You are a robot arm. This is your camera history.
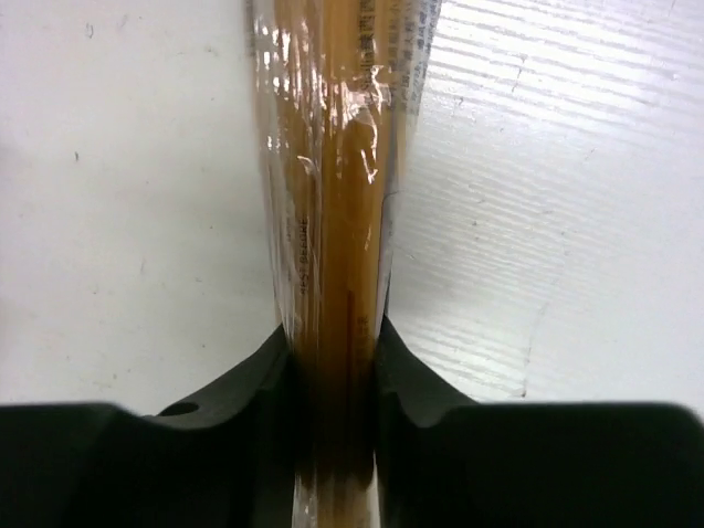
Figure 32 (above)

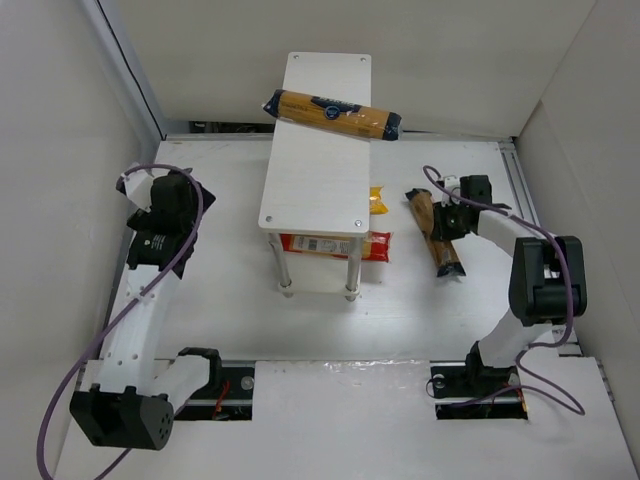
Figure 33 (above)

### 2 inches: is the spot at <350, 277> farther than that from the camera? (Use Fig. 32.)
yes

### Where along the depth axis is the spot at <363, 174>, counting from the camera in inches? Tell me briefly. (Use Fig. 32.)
4 inches or so.

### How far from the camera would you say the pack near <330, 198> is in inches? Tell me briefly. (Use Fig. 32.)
Looks like 4 inches.

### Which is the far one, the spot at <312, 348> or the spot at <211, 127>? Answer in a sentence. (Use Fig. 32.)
The spot at <211, 127> is the more distant one.

